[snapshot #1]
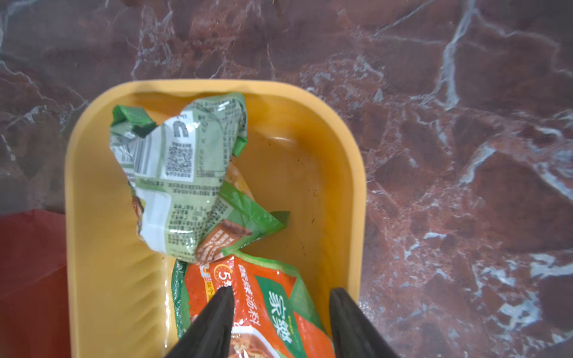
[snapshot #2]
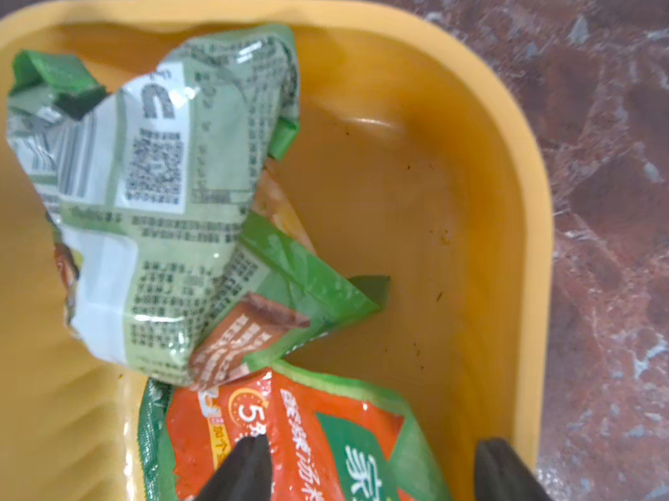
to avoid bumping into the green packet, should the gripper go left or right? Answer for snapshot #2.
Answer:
right
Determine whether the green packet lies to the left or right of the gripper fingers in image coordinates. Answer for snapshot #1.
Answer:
left
